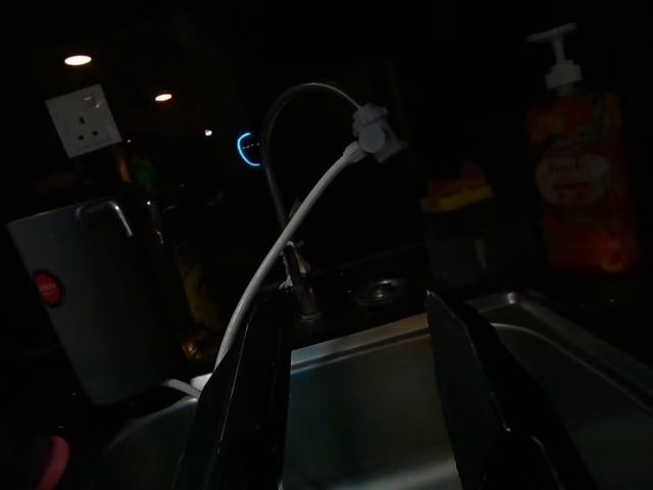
Not the pixel distance, the real one: how far is pixel (x=55, y=285) from pixel (x=310, y=301)?
A) 0.141 metres B) 0.291 metres

B

Report the point-to-point distance between pixel (x=216, y=331) and pixel (x=110, y=143).
A) 0.295 metres B) 0.153 metres C) 0.567 metres

A

distance camera pixel (x=244, y=376)
A) 0.029 metres B) 0.111 metres C) 0.046 metres D) 0.071 metres

D

